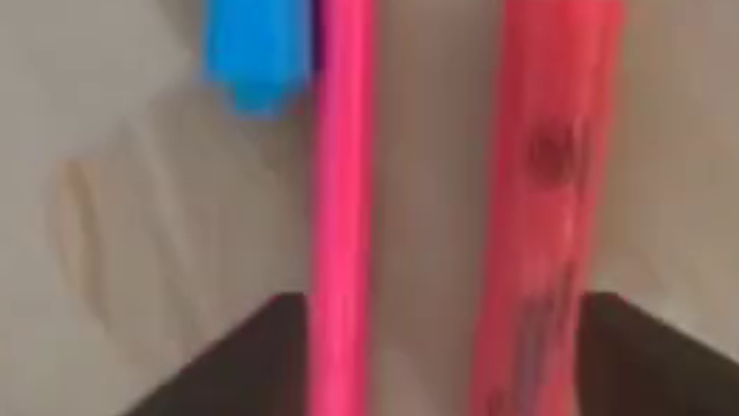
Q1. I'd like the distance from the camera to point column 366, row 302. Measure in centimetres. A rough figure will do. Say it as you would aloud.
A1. Seventeen centimetres.

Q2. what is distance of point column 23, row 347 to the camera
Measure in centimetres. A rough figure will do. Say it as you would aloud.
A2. Eighteen centimetres.

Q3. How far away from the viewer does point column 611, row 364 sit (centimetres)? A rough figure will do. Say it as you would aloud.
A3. Nine centimetres.

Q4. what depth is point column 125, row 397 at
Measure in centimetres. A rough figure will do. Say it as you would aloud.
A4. Eighteen centimetres.

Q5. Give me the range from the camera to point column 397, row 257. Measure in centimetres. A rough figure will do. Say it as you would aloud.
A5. Seventeen centimetres.

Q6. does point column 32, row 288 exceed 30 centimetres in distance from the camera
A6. No.

